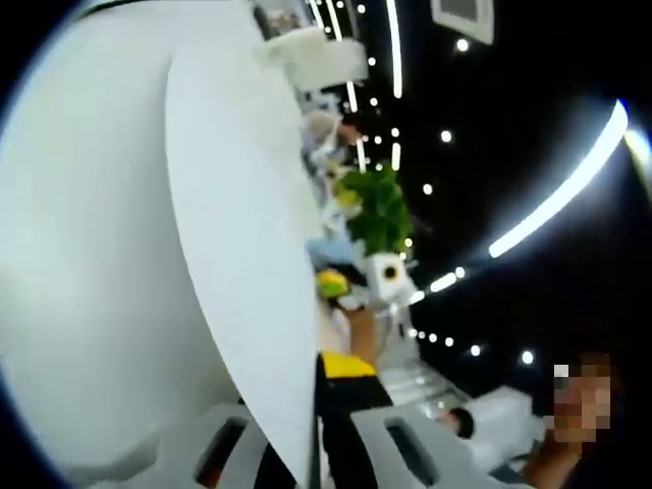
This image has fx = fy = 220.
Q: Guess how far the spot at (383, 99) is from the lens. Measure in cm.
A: Around 423 centimetres.
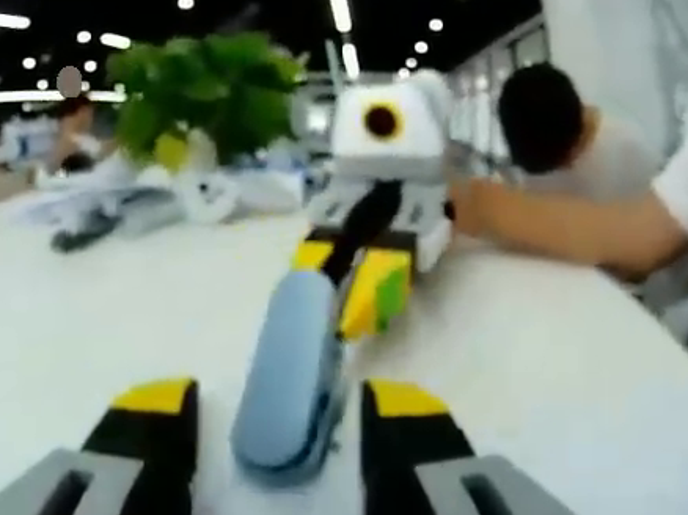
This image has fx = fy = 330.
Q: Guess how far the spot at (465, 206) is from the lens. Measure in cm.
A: Around 30 centimetres.
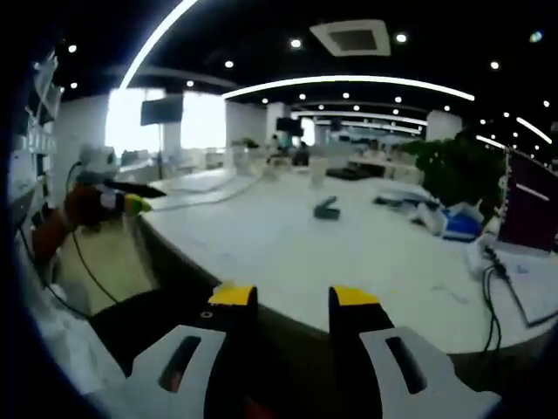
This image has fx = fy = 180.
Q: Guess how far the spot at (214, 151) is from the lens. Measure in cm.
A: Around 462 centimetres.
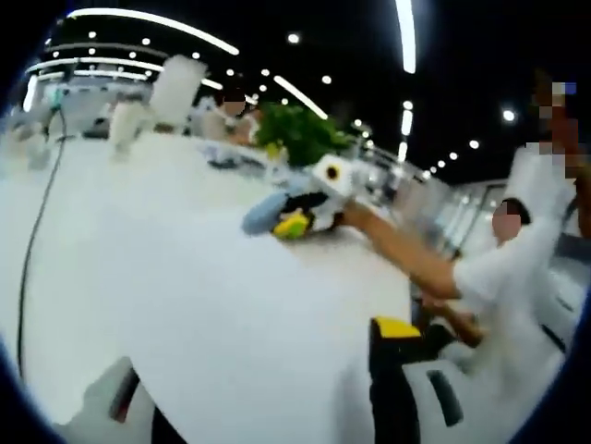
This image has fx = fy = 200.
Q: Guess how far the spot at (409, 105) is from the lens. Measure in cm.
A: Around 281 centimetres.
